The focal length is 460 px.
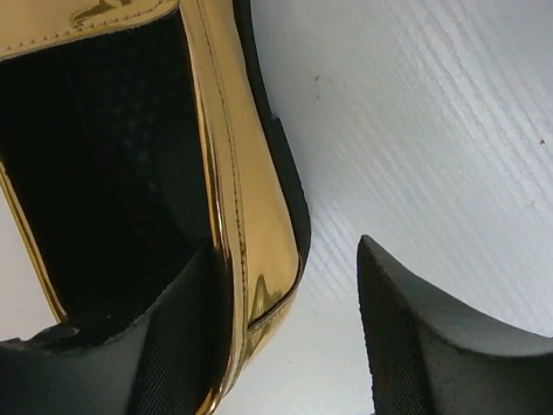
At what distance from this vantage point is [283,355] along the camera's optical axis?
9.82 inches

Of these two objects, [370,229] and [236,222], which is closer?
[236,222]

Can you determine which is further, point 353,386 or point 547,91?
point 353,386

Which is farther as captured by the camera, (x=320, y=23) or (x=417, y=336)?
(x=320, y=23)

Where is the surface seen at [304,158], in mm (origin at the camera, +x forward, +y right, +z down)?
(205, 13, -22)

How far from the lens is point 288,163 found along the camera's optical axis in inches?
7.95

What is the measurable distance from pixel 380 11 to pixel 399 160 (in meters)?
0.063

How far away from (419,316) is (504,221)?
0.474 ft

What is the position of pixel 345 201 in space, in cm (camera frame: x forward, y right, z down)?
(21.1, 3.2, -0.3)

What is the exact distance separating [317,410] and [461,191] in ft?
0.486

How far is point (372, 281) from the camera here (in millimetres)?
111

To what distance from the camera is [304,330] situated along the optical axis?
0.791ft

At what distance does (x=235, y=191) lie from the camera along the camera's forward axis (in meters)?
0.127

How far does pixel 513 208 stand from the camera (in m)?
0.201

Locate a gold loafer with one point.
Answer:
(251, 198)

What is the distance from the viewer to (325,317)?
236 mm

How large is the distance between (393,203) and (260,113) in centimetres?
7.3

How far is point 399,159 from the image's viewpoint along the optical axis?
7.86 inches
